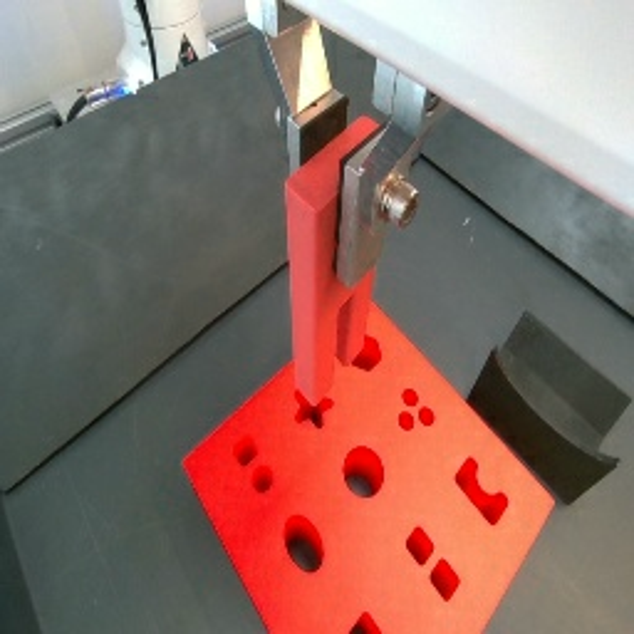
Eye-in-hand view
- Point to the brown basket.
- no brown basket visible
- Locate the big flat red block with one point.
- <261, 508>
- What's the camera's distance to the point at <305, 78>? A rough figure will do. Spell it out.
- five inches
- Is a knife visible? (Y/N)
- N
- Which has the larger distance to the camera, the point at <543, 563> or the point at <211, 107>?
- the point at <211, 107>
